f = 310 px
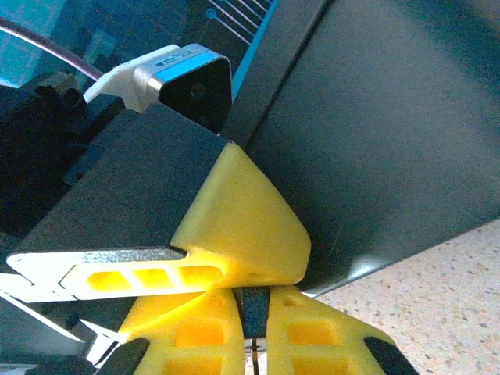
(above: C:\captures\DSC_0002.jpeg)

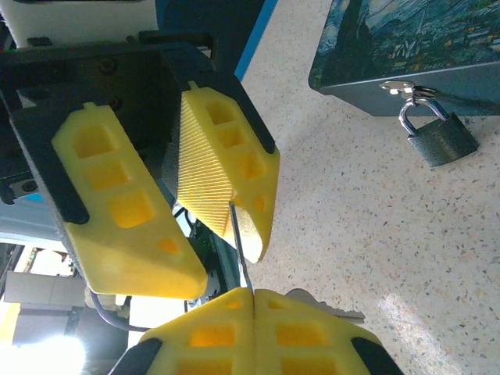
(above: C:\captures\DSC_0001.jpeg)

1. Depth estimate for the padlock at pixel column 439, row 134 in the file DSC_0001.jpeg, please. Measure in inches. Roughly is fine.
8 inches
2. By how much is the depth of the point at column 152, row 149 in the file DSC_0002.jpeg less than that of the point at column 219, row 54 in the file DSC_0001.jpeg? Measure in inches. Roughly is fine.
23 inches
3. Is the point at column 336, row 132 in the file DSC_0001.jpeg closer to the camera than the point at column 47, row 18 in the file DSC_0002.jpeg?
yes
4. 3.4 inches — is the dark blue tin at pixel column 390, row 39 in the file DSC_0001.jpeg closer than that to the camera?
no
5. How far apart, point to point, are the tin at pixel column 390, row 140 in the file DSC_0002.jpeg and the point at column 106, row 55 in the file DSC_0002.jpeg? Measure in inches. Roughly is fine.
23 inches
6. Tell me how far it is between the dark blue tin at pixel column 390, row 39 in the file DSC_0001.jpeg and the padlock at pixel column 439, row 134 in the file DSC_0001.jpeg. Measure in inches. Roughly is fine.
3 inches
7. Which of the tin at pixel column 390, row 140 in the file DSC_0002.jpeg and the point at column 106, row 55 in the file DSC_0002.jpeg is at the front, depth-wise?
the tin at pixel column 390, row 140 in the file DSC_0002.jpeg
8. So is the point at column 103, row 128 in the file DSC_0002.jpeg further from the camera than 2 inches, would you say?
yes
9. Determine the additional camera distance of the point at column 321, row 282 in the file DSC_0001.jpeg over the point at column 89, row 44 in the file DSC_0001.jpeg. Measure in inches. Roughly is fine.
7 inches
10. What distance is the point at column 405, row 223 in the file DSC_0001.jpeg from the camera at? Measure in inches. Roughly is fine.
9 inches
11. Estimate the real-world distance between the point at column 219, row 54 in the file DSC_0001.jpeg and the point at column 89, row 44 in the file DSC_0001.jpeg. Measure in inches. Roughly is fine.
24 inches
